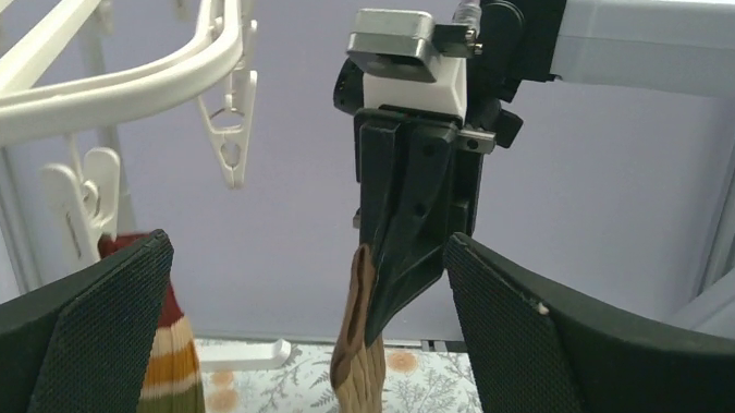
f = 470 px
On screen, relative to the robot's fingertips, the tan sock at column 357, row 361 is lower.
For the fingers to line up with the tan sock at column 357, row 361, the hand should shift 2.3 centimetres to the right.
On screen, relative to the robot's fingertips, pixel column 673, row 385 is lower.
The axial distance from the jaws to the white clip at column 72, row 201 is 2.4 centimetres.
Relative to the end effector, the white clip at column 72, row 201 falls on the left.
